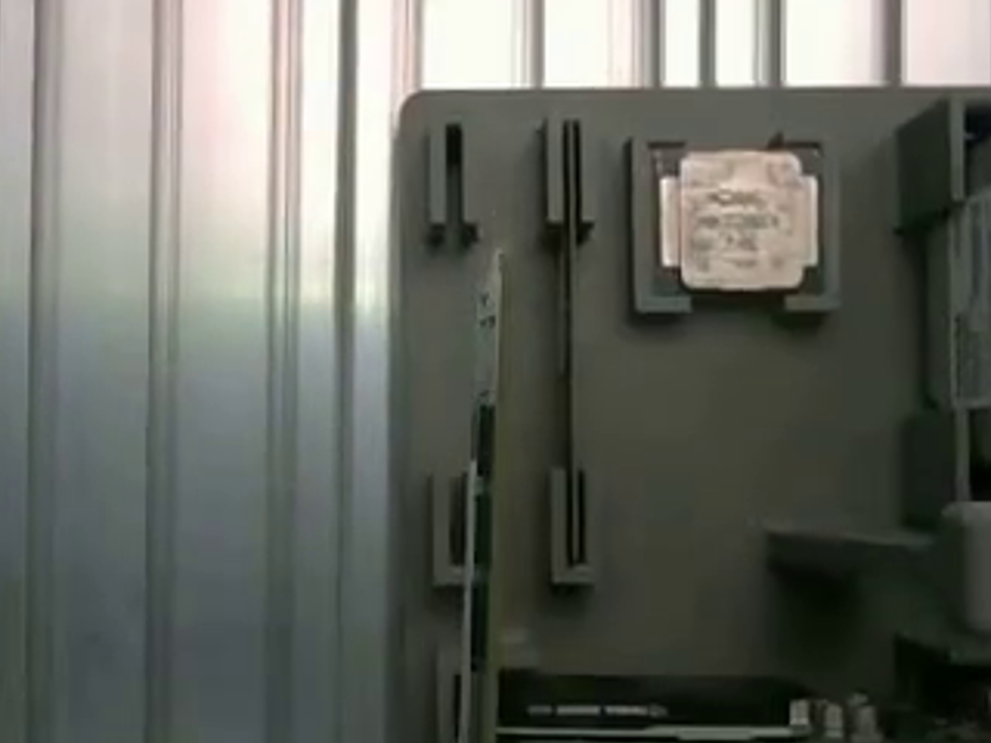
Quick one: depth of the square silver processor chip seen at (744,199)? Round it. Say it as you would aloud.
Thirty-eight centimetres
Can the hand, opened 10 centimetres, get around the square silver processor chip seen at (744,199)? Reply YES or NO.
YES
